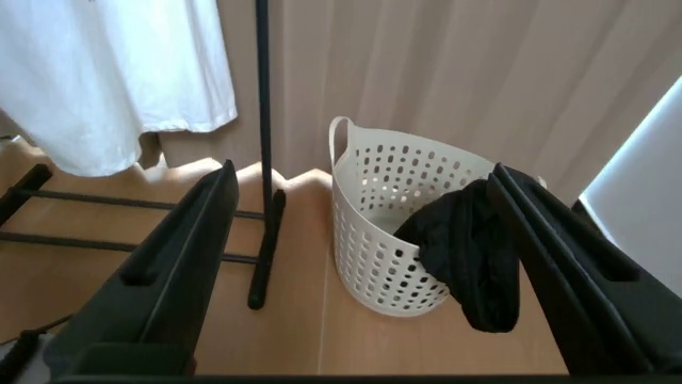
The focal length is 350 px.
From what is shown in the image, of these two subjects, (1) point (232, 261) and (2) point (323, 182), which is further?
(2) point (323, 182)

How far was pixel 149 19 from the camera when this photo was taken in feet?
2.03

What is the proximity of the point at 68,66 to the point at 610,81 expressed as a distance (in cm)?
122.3

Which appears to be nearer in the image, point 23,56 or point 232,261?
point 23,56

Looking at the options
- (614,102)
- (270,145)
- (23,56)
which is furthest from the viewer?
(614,102)

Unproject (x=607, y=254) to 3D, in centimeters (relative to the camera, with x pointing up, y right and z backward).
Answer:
(-2.0, 8.9, -11.4)

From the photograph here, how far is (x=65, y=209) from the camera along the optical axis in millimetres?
987

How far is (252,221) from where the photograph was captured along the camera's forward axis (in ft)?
3.41

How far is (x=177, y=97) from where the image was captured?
2.438 ft

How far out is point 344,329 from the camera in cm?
82.5

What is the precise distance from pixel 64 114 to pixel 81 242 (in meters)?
0.46

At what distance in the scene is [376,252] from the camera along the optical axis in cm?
68.7

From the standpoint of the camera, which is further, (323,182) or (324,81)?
(323,182)

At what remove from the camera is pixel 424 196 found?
997 mm

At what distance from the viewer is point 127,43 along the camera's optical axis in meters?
0.63

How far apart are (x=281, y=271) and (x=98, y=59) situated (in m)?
0.62

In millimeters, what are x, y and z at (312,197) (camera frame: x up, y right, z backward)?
(-14, -95, -1158)

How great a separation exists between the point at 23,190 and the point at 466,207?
1.24 metres

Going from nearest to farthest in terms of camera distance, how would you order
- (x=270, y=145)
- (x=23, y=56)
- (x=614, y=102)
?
1. (x=23, y=56)
2. (x=270, y=145)
3. (x=614, y=102)

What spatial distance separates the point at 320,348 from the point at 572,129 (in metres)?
0.94

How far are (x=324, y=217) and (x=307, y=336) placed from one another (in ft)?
1.30

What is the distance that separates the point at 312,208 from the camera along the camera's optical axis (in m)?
1.12

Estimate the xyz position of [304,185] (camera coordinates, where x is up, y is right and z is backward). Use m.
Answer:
(0.031, -0.128, -1.201)
